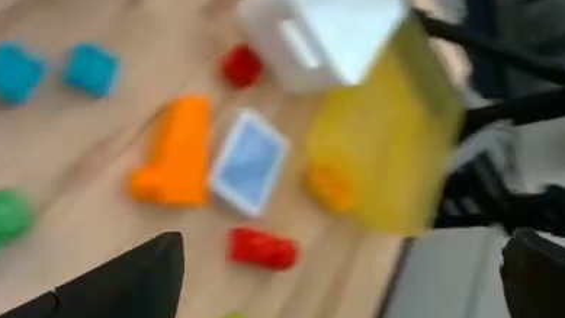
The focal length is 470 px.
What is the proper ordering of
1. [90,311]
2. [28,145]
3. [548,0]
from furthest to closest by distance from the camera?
[548,0] → [28,145] → [90,311]

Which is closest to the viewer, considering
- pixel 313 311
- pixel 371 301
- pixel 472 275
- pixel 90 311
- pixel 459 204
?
pixel 90 311

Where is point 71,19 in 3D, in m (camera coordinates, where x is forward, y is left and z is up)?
(0.376, 0.165, 0.110)

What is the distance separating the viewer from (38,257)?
33.2 centimetres

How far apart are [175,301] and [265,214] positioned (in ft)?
1.255

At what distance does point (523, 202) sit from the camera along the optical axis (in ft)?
2.844

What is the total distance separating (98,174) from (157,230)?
0.067 meters

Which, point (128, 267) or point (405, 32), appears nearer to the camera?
point (128, 267)

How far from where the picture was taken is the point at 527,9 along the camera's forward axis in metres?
2.039

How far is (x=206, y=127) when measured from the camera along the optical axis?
41.1 centimetres

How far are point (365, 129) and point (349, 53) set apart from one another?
0.150 meters

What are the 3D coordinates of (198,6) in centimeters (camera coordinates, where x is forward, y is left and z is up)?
(46.7, 8.2, 14.9)

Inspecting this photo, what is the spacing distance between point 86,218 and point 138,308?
30.2 cm

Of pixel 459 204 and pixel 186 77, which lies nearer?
pixel 186 77

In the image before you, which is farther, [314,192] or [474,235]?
[474,235]

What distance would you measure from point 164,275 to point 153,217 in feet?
1.034

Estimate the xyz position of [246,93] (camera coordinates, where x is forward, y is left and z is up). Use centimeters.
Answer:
(49.1, 3.7, 6.7)

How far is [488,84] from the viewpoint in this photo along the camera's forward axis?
1.742 metres

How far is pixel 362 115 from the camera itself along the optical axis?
0.613 meters

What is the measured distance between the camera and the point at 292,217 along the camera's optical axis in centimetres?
51.1

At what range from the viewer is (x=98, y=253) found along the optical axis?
36.1 centimetres

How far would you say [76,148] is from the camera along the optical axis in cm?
36.3

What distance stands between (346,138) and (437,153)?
0.203 metres
